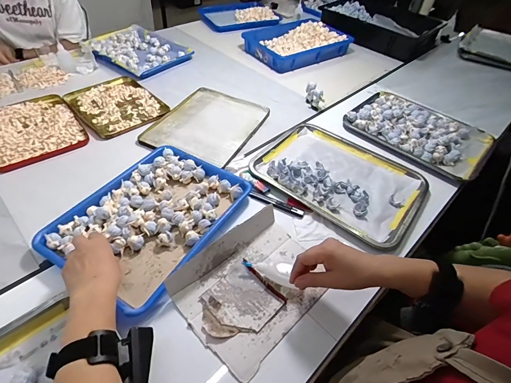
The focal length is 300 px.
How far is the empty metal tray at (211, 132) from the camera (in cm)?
79.5
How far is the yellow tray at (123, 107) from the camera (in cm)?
83.3
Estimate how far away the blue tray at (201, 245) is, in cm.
56.4
